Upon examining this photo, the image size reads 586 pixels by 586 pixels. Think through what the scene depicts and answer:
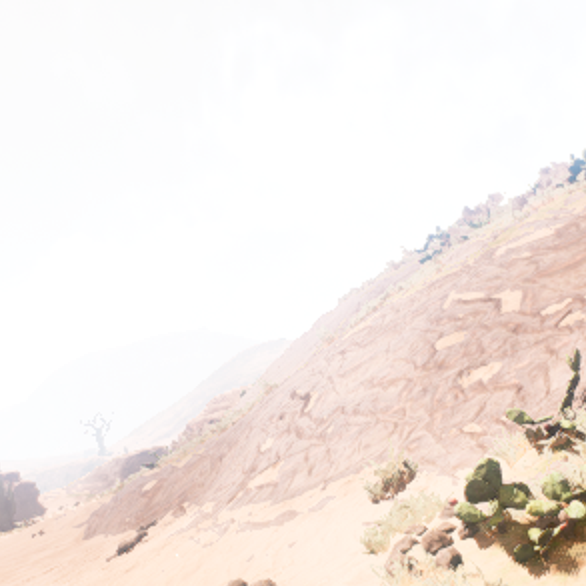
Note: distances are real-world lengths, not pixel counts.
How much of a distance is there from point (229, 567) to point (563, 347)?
356 centimetres

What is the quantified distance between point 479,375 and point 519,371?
52 cm

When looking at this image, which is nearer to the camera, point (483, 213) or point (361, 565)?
point (361, 565)

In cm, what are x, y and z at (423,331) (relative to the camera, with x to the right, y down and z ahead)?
(167, 53, 811)

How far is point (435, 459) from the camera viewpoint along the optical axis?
5313 mm

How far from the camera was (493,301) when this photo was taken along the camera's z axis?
7493 mm

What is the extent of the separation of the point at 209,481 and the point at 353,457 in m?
5.11

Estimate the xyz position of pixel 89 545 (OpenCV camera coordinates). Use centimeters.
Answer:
(-416, 521, 1272)

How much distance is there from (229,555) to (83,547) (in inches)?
330

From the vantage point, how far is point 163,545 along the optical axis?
25.2ft

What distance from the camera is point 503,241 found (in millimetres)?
9739

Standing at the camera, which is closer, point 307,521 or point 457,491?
point 457,491

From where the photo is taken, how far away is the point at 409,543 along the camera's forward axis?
3896mm

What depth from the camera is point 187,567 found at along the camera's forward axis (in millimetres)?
6143

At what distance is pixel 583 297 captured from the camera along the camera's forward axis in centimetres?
617

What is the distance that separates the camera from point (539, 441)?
4.53 metres

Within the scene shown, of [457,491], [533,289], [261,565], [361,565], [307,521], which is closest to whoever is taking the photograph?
[361,565]

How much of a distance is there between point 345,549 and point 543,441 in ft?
5.33

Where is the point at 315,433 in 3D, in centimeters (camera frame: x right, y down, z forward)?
(28, 176, 771)

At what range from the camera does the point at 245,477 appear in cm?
844

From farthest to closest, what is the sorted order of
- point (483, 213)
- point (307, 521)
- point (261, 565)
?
point (483, 213) → point (307, 521) → point (261, 565)

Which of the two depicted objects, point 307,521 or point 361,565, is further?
point 307,521

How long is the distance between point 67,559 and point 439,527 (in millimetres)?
9734
